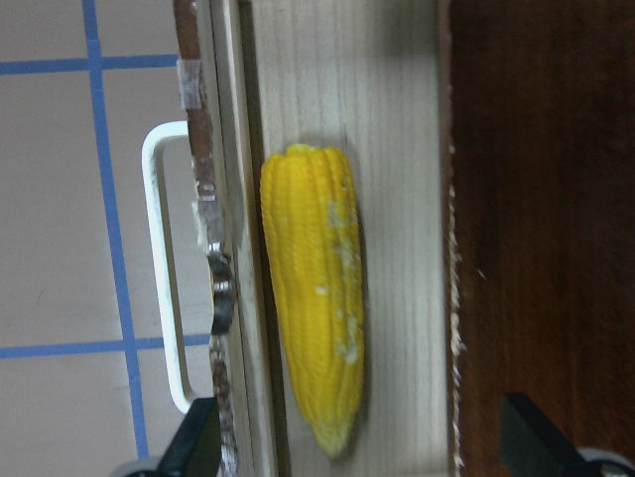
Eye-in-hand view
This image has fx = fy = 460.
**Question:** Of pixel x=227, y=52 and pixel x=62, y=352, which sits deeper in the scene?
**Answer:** pixel x=62, y=352

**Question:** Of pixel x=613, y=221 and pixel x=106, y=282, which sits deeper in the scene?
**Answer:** pixel x=106, y=282

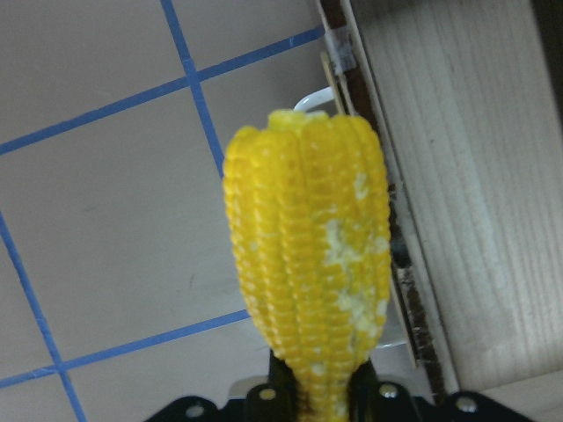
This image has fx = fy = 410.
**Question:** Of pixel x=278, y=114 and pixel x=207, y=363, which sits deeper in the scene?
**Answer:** pixel x=207, y=363

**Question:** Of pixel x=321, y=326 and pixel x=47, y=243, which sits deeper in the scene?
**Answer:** pixel x=47, y=243

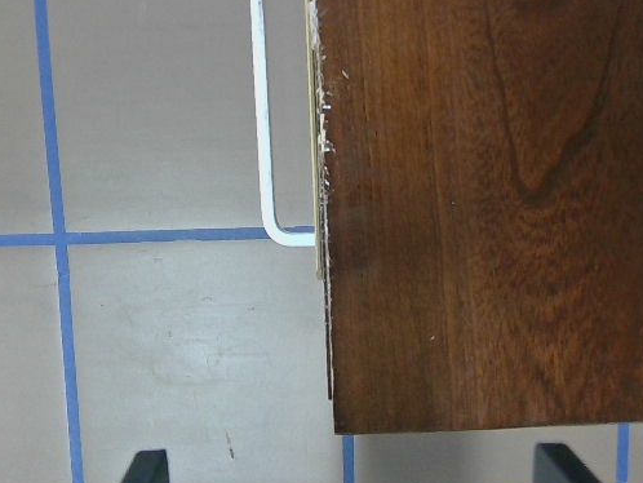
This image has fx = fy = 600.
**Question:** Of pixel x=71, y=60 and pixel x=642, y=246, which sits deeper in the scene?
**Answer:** pixel x=71, y=60

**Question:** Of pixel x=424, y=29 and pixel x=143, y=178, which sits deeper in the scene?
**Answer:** pixel x=143, y=178

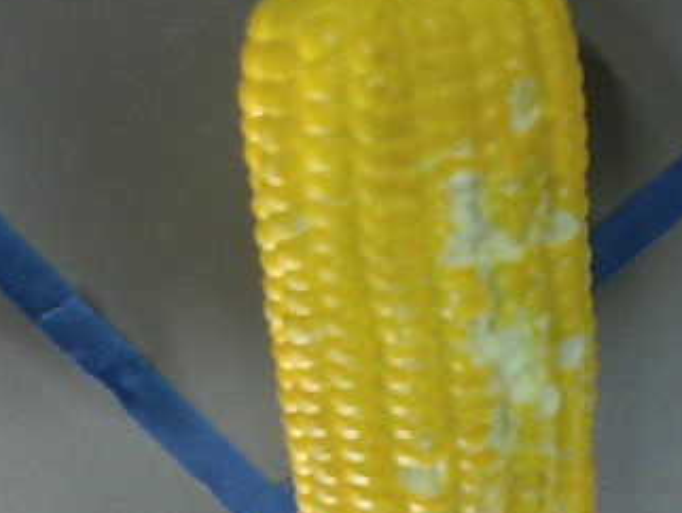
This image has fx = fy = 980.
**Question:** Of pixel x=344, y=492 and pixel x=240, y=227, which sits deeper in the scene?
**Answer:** pixel x=240, y=227

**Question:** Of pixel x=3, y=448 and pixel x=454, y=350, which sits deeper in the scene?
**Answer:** pixel x=3, y=448

